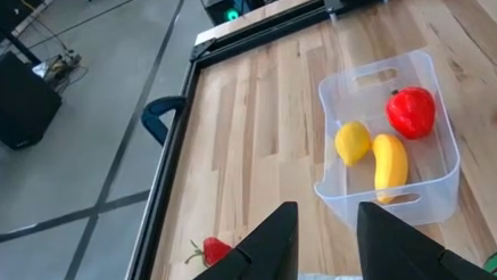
**Question:** For the banana located at x=390, y=153, what's the left/right correction for the gripper?
**Answer:** Around 94 mm right.

**Question:** How far is the red fruit located at x=409, y=106 from my fingertips?
**Answer:** Estimated at 357 mm.

**Question:** How far away along the pointing direction is the lemon located at x=351, y=142 from the gripper fingertips?
**Answer:** Approximately 350 mm.

**Question:** Report the distance the banana located at x=390, y=153 lies ahead of the fingertips along the gripper's heading.
**Answer:** Estimated 313 mm.

